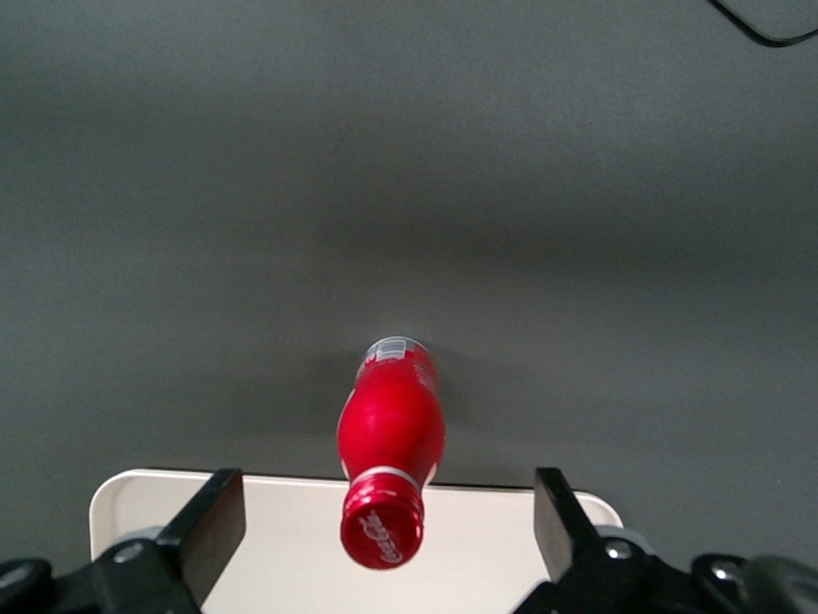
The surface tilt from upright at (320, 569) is 90°.
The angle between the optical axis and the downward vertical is 8°.
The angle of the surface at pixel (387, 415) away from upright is 20°.
